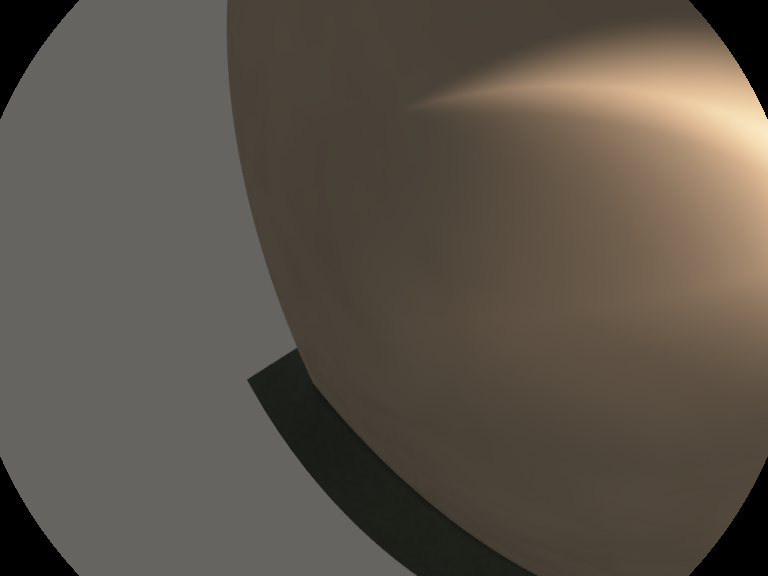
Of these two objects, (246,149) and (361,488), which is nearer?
(246,149)

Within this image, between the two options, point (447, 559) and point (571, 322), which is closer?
point (571, 322)

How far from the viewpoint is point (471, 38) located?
0.11m

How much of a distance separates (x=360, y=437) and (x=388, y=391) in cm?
118.4

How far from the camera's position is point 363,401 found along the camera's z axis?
81.0 centimetres

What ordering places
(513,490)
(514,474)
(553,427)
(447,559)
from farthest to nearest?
1. (447,559)
2. (513,490)
3. (514,474)
4. (553,427)

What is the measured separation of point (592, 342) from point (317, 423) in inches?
69.12

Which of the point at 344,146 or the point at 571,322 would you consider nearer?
the point at 571,322

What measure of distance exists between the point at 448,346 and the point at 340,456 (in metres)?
1.52

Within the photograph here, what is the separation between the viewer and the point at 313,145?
12.51 inches

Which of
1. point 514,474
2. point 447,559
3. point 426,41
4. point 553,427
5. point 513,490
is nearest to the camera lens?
point 426,41

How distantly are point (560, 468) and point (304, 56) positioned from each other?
26.64 inches

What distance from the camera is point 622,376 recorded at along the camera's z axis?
0.451 ft

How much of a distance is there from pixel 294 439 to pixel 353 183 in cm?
171.6

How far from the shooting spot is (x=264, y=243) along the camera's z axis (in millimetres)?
817

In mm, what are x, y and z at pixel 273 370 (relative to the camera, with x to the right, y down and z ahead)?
(-872, 651, 1793)

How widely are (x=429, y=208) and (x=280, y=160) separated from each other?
14.03 inches

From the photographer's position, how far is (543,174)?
0.14 m

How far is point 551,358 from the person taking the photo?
7.67 inches

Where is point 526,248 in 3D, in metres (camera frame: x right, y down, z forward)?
(0.111, -0.031, 0.174)

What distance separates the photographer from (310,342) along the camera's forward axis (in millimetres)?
980

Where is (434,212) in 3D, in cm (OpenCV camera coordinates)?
(4.7, -7.1, 22.7)

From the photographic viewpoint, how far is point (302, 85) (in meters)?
0.27
